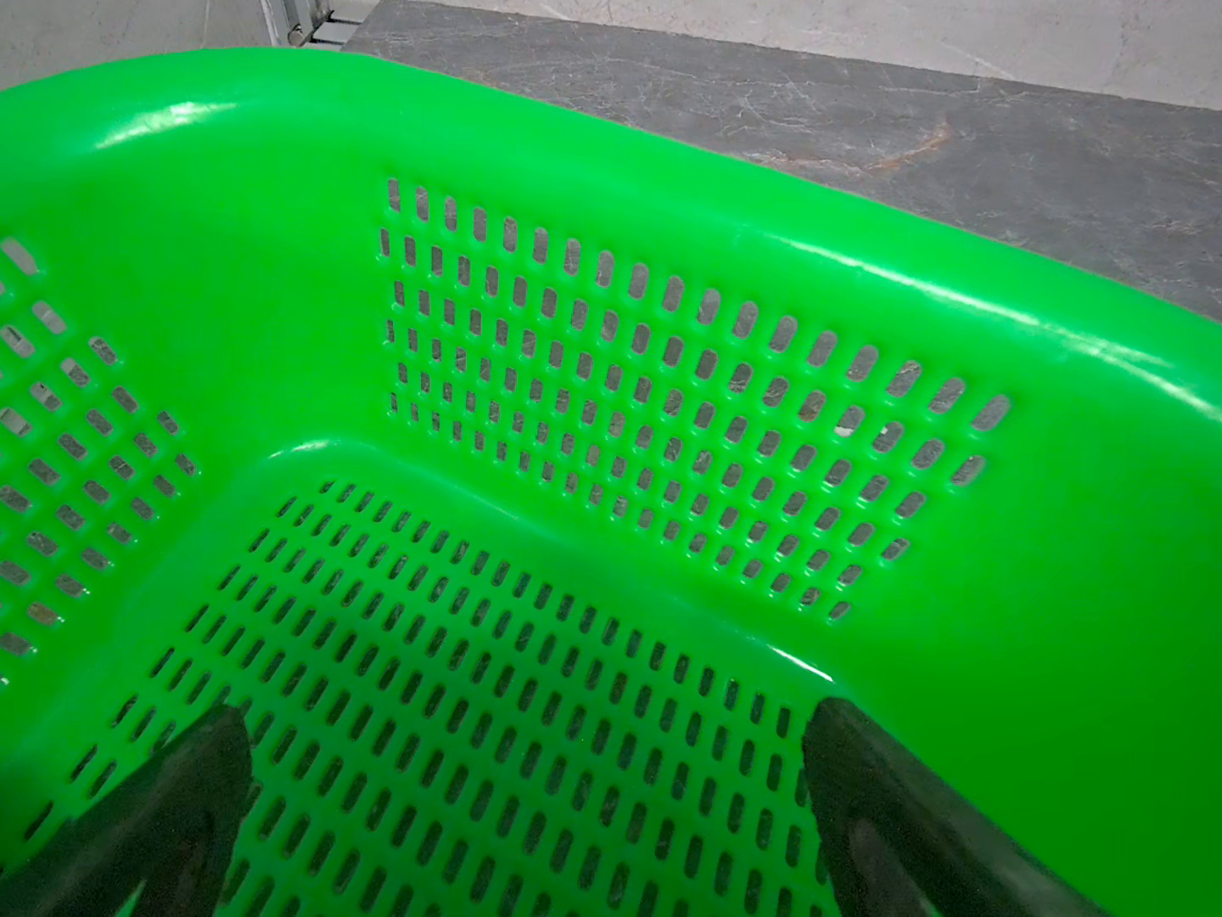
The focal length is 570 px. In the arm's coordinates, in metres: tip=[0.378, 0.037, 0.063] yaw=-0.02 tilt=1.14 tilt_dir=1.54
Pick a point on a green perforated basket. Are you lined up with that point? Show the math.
Green perforated basket: pixel (345, 395)
Going straight down, the gripper lands at: (522, 797)
Offset right in the picture ≈ -0.053 m
Offset up in the picture ≈ 0.096 m
Picture right, in the arm's axes = (cos(yaw), sin(yaw)) = (cos(-0.02), sin(-0.02)) = (1.000, -0.020)
Picture up, in the arm's axes = (-sin(yaw), cos(yaw)) = (0.020, 1.000)
Move = offset right × picture right + offset up × picture up = -0.053 × (1.000, -0.020) + 0.096 × (0.020, 1.000) = (-0.051, 0.097) m
Target = tip + move = (0.378, 0.037) + (-0.051, 0.097) = (0.327, 0.134) m
Length of the move = √((-0.051)² + 0.097²) = 0.110 m
Lined up (within 0.02 m)? 0.110 ≥ 0.02, so no
